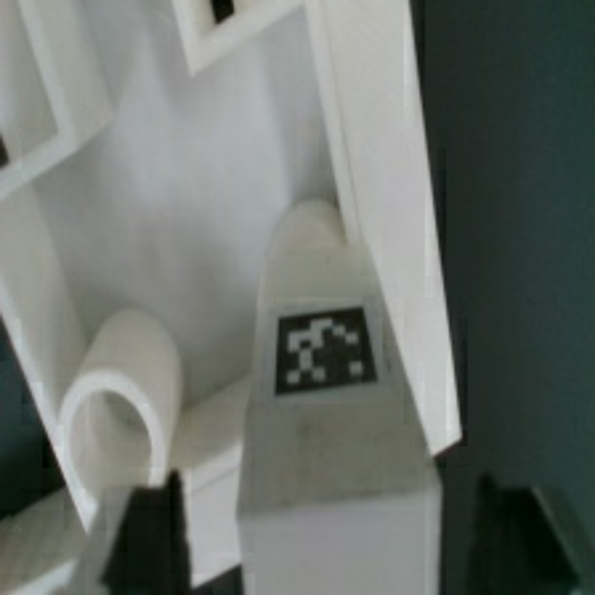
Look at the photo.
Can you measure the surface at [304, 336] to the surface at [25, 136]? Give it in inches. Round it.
4in
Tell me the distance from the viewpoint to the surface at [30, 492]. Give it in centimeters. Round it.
17cm
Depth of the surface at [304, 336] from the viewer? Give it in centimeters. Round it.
10cm
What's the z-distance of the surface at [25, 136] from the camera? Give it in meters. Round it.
0.14m
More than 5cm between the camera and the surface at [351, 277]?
yes
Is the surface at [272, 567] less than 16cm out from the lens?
yes
